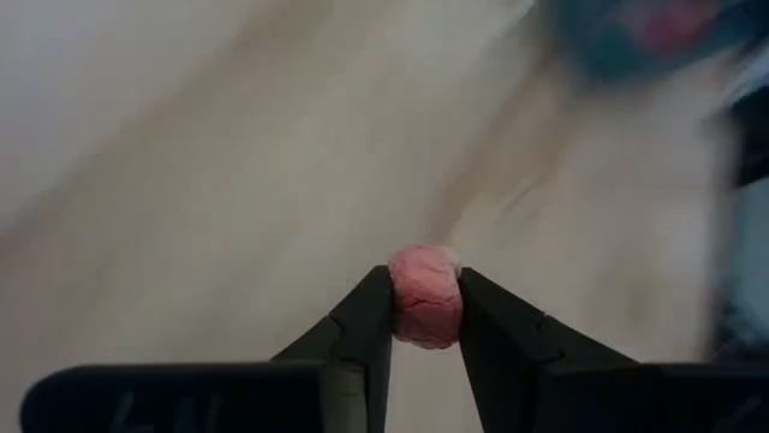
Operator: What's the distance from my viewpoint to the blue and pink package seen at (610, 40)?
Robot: The blue and pink package seen at (610, 40) sits about 267 mm away.
